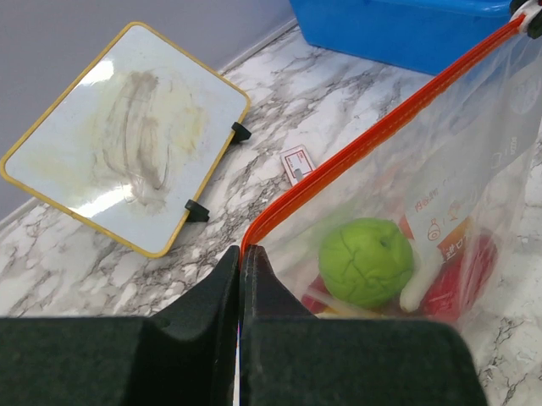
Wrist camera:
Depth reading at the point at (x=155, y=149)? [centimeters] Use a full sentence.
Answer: The scene depth at the point at (x=155, y=149) is 48.0cm.
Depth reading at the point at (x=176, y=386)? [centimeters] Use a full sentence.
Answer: The scene depth at the point at (x=176, y=386) is 4.7cm.
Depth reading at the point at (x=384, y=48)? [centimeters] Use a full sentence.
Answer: The scene depth at the point at (x=384, y=48) is 55.7cm.
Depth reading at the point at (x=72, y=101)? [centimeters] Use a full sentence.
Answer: The scene depth at the point at (x=72, y=101) is 44.9cm.
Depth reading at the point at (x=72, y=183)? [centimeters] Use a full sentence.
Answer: The scene depth at the point at (x=72, y=183) is 42.1cm.
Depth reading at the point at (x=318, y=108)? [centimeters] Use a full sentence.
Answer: The scene depth at the point at (x=318, y=108) is 56.4cm.
